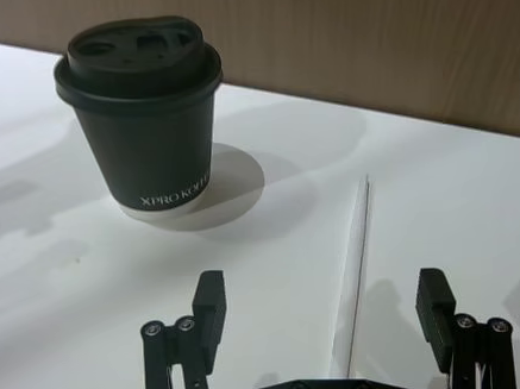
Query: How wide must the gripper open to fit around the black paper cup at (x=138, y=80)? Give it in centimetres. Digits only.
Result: 8.1
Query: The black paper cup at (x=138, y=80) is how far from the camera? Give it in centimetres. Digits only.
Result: 22.8
